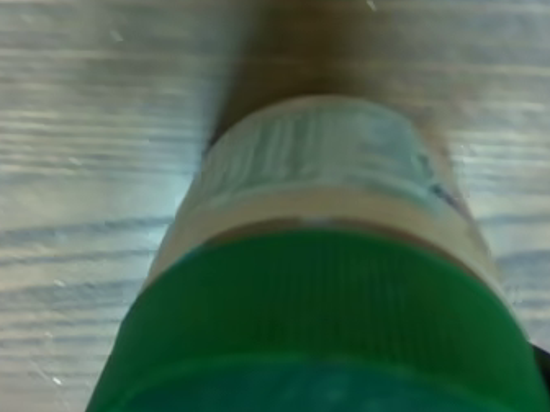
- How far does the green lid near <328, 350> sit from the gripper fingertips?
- 41 millimetres
